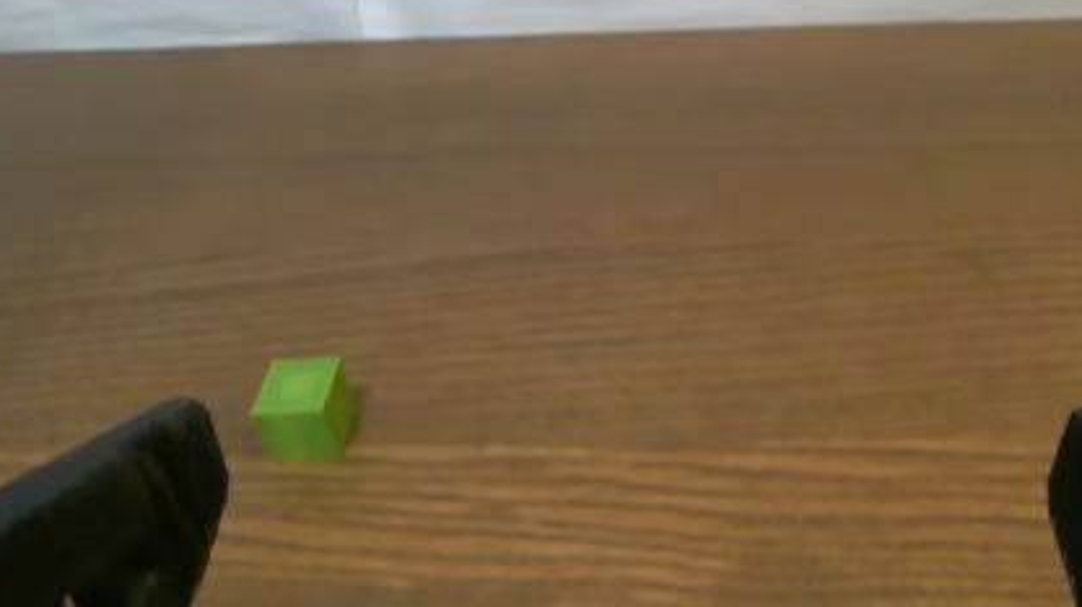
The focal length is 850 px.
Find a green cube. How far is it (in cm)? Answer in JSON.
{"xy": [302, 408], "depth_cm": 30.7}
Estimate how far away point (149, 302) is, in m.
0.400
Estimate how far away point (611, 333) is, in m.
0.367
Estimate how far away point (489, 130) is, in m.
0.524
